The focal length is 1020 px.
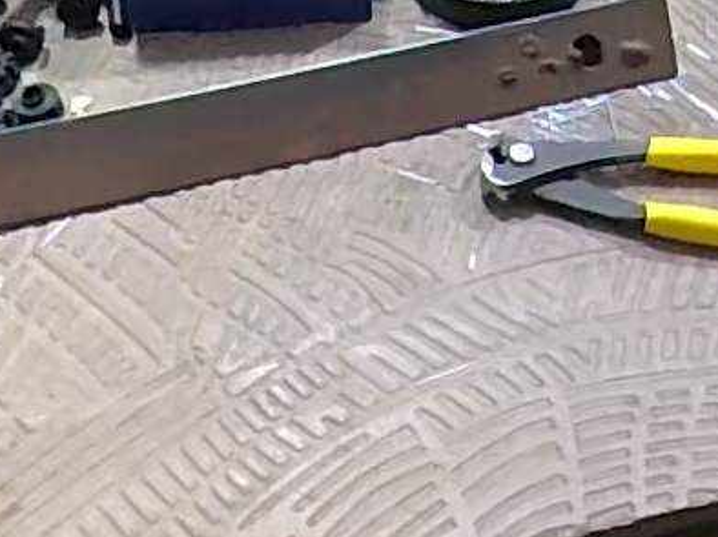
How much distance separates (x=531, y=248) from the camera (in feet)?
1.232

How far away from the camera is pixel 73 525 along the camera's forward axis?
0.328m

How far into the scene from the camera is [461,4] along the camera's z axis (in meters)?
0.448

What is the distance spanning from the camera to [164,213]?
0.401 meters

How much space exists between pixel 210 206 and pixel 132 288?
0.150ft

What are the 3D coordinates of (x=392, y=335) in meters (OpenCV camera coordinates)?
(0.012, 0.023, 0.357)

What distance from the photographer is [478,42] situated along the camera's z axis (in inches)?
16.12

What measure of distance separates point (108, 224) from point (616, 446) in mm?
208

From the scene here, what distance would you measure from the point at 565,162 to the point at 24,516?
0.224 meters

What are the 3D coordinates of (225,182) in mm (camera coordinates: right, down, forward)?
(-53, -34, 408)

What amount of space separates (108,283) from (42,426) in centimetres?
5.8

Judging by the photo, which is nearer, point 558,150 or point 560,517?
point 560,517

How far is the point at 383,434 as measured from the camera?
336mm

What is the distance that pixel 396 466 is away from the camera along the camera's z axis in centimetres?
32.9

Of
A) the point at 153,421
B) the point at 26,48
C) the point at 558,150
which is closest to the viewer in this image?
the point at 153,421

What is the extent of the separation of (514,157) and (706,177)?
0.247 ft

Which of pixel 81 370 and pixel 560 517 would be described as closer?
pixel 560 517

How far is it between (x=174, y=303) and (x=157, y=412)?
44 mm

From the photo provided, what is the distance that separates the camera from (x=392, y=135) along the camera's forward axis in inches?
16.22

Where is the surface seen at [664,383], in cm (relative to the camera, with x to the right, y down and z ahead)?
(10.2, 3.8, 33.7)

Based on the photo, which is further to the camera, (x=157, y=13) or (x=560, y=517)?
(x=157, y=13)

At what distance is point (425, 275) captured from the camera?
14.66 inches

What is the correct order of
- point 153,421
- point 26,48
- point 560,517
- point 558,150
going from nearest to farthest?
1. point 560,517
2. point 153,421
3. point 558,150
4. point 26,48
